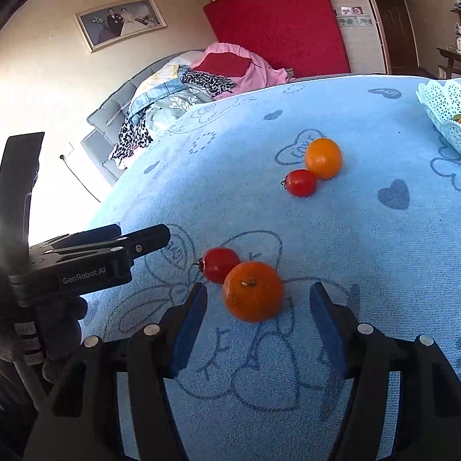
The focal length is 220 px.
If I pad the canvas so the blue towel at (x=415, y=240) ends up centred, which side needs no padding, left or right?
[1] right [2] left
2
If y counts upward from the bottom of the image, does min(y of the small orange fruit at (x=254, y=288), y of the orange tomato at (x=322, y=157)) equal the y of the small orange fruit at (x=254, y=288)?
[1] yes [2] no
1
